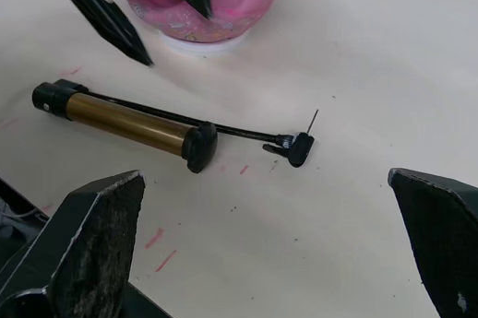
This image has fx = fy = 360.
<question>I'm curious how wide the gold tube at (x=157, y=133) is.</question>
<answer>1.0in</answer>
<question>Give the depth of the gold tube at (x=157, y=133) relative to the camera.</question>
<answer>12.1in</answer>
